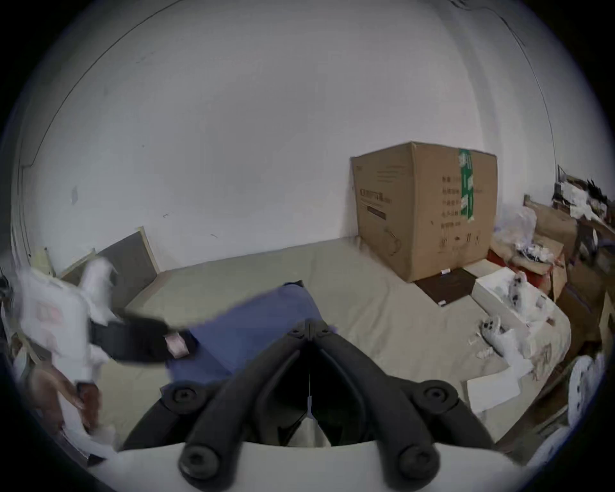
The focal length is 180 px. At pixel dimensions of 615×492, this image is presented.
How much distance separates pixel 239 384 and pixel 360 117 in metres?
1.242

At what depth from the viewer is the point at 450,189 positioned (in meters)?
0.480

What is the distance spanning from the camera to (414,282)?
598mm

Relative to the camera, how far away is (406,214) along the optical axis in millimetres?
560

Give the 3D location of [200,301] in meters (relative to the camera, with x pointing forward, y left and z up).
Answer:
(0.685, 0.469, -0.243)

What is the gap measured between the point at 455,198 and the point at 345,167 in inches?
26.48

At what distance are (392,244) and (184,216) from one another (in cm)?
121.7

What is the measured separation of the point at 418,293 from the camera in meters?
0.537

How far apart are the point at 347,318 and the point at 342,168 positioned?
854 mm

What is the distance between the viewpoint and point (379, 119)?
35.72 inches

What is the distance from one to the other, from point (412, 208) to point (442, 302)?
1.059 ft

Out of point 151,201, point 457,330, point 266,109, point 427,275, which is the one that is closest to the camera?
point 457,330

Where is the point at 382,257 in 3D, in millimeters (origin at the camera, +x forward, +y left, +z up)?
(819, -356, -53)

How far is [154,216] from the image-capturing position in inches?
38.42

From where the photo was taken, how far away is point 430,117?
89.7 cm

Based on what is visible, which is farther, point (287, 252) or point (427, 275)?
point (287, 252)

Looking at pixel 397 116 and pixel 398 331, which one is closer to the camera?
pixel 398 331

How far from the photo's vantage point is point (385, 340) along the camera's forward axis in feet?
1.327

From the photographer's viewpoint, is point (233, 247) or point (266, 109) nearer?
point (266, 109)

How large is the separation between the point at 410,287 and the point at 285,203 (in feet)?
2.638

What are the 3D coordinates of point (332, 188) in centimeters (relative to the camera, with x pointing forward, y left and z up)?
(105.4, -14.8, 34.6)

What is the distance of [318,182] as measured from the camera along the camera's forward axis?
1.033m

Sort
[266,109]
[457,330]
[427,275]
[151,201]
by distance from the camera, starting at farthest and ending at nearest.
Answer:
[151,201] → [266,109] → [427,275] → [457,330]
